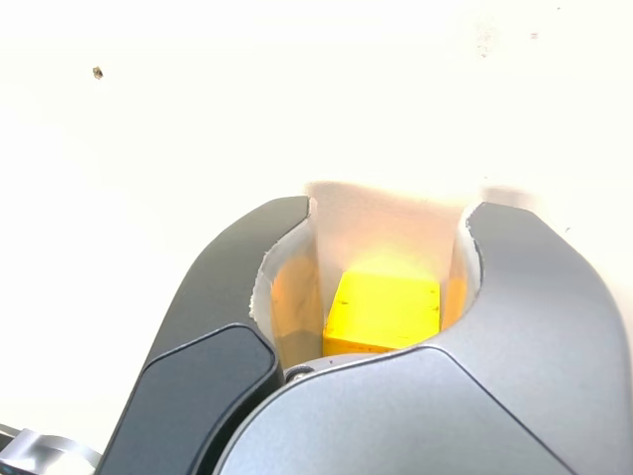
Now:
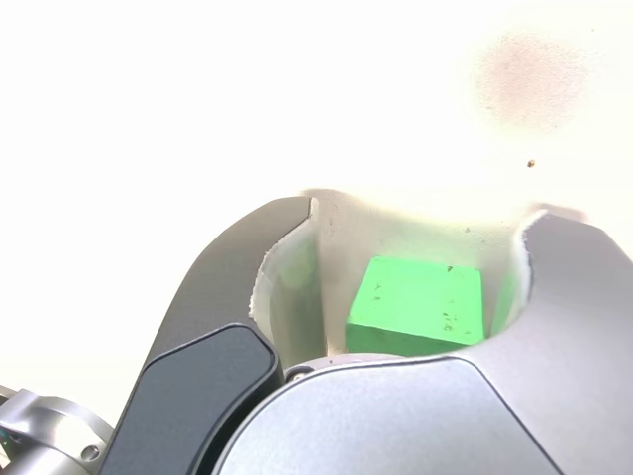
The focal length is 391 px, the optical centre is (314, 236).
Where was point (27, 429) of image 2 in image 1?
[32, 467]
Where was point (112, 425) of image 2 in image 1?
hidden
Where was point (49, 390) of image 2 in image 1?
[49, 429]
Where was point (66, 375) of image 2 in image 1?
[66, 419]
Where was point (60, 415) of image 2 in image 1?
[60, 452]
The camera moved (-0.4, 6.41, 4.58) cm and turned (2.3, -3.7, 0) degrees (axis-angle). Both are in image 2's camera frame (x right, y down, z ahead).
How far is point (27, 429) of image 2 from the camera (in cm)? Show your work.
Same point in image 1: (32, 467)
Lens distortion: small
Corrected for the turn = (32, 467) rotated by (-2.3, 3.7, 0) degrees = (63, 478)
Disparity in y = 478 - 429 = 49 px
Pixels from centre = 478 - 236 = 242 px
Depth = (focal length × move down - pixels from centre × move ahead) / disparity = (391 × 6.41 - 242 × 4.58) / 49 = (2506.31 - 1108.36) / 49 = 1397.95 / 49 = 28.5 cm
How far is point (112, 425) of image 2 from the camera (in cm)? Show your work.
Same point in image 1: hidden, so can't triangulate
Depth by eye ≈ 29.7 cm
